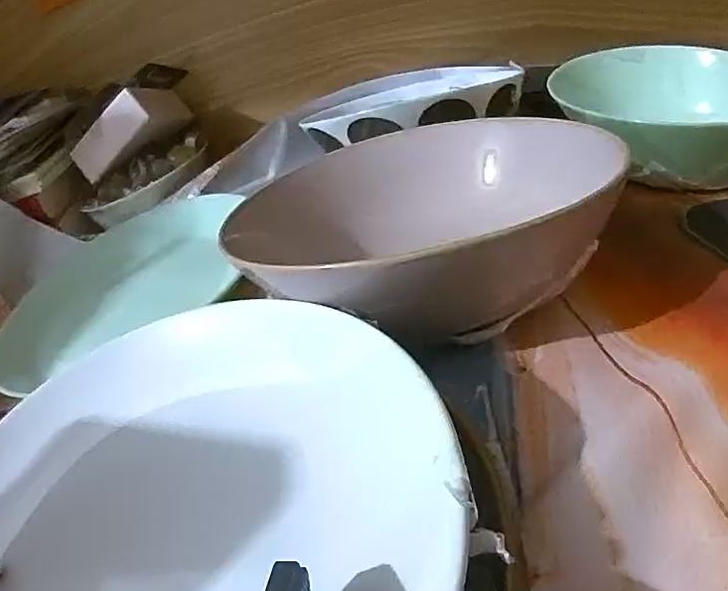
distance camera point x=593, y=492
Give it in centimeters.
About 14.4 centimetres
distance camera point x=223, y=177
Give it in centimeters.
About 40.7 centimetres
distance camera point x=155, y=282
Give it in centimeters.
About 34.9 centimetres
